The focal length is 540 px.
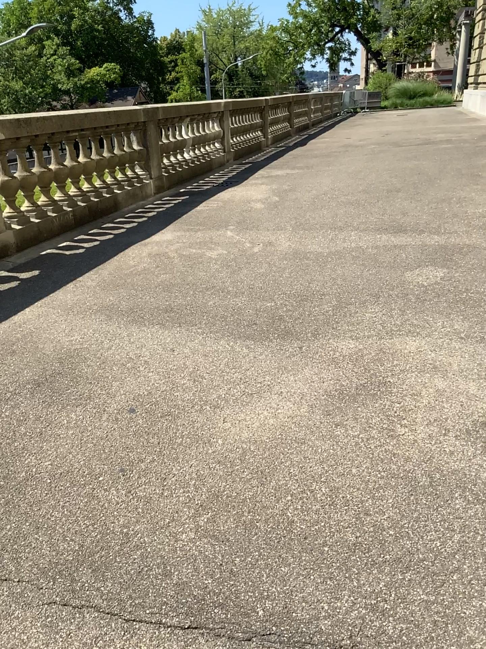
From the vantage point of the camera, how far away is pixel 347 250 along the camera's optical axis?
4.12m

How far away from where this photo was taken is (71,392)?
2371 millimetres

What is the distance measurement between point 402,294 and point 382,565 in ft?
6.84

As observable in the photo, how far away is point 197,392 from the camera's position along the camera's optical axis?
2328mm

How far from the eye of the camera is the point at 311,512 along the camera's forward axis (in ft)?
5.35

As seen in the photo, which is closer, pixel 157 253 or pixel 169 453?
pixel 169 453

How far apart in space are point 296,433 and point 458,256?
2442 millimetres

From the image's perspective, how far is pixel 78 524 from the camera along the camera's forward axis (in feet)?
5.30

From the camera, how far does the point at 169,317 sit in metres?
3.14

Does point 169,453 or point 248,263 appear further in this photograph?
point 248,263

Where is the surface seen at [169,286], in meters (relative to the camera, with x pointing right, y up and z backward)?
(-0.49, 0.21, -3.62)

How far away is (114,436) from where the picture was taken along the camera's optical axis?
205 centimetres

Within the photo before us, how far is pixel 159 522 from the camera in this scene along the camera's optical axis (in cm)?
162

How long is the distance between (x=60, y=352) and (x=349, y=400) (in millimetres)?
1486

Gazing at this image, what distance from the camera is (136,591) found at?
1.38m

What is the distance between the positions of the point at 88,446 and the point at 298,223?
3425mm

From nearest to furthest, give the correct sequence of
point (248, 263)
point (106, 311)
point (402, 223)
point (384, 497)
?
point (384, 497), point (106, 311), point (248, 263), point (402, 223)

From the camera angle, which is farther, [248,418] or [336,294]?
[336,294]

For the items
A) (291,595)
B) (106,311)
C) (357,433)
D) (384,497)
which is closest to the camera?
(291,595)

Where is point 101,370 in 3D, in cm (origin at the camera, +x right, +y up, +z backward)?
(-67, -25, -256)

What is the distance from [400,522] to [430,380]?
88 centimetres

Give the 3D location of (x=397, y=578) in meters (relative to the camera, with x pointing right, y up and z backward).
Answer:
(0.40, -0.67, -1.40)

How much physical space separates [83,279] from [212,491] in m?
2.56
